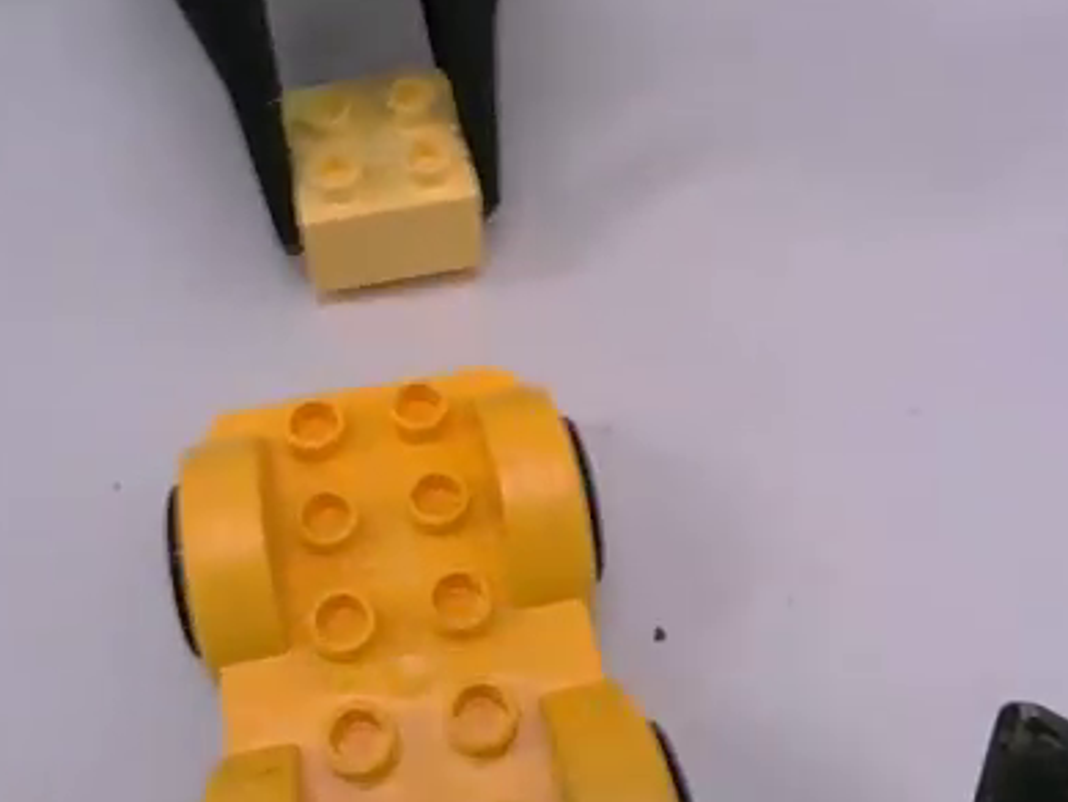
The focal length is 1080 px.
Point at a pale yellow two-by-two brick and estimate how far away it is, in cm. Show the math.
Location: (393, 243)
Edges: (367, 78), (401, 281)
Size in pixels = sqrt((401 - 367)**2 + (281 - 78)**2) = 206 px
Physical size ~ 4.1 cm
Depth = focal length * physical size / size in pixels = 1080 * 4.1 / 206 = 21.5 cm
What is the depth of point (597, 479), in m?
0.184
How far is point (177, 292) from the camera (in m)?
0.210
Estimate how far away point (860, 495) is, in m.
0.180
